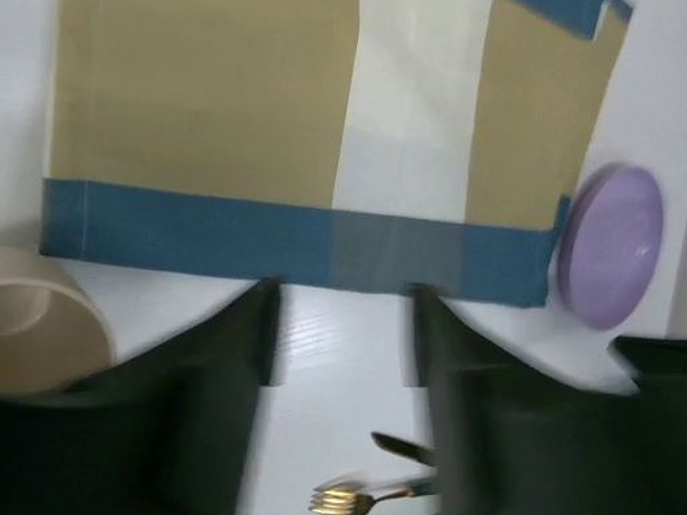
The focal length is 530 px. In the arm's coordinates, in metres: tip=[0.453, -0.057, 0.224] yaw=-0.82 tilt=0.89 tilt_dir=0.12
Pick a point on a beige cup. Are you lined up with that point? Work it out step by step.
Beige cup: pixel (21, 332)
Spot straight below the gripper: (153, 205)
Gap right in the picture ≈ -0.073 m
Gap up in the picture ≈ -0.064 m
Picture right, in the arm's axes = (cos(yaw), sin(yaw)) = (cos(-0.82), sin(-0.82)) = (0.682, -0.731)
Picture up, in the arm's axes = (-sin(yaw), cos(yaw)) = (0.731, 0.682)
Move = gap right × picture right + gap up × picture up = -0.073 × (0.682, -0.731) + (-0.064) × (0.731, 0.682) = (-0.097, 0.010) m
Target = tip + move = (0.453, -0.057) + (-0.097, 0.010) = (0.356, -0.047) m
Distance to move = √((-0.097)² + 0.010²) = 0.098 m
Lined up (within 0.02 m)? 0.098 ≥ 0.02, so no
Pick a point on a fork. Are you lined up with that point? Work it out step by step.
Fork: pixel (344, 501)
Spot straight below the gripper: (153, 205)
Gap right in the picture ≈ 0.144 m
Gap up in the picture ≈ -0.278 m
Picture right, in the arm's axes = (cos(yaw), sin(yaw)) = (cos(-0.82), sin(-0.82)) = (0.682, -0.731)
Picture up, in the arm's axes = (-sin(yaw), cos(yaw)) = (0.731, 0.682)
Move = gap right × picture right + gap up × picture up = 0.144 × (0.682, -0.731) + (-0.278) × (0.731, 0.682) = (-0.105, -0.295) m
Target = tip + move = (0.453, -0.057) + (-0.105, -0.295) = (0.348, -0.352) m
Distance to move = √((-0.105)² + (-0.295)²) = 0.313 m
Lined up (within 0.02 m)? 0.313 ≥ 0.02, so no
